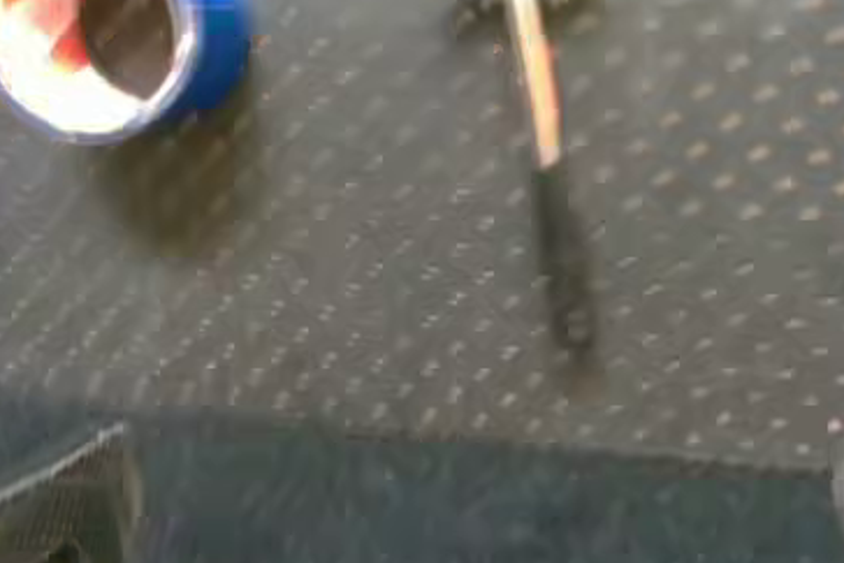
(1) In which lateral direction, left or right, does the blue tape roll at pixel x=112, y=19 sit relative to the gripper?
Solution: left
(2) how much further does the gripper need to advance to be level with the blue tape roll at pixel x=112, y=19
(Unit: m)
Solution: about 0.268 metres
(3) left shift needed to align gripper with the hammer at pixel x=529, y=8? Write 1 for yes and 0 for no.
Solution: 0
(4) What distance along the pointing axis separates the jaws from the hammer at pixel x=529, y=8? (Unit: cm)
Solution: about 24.2 centimetres
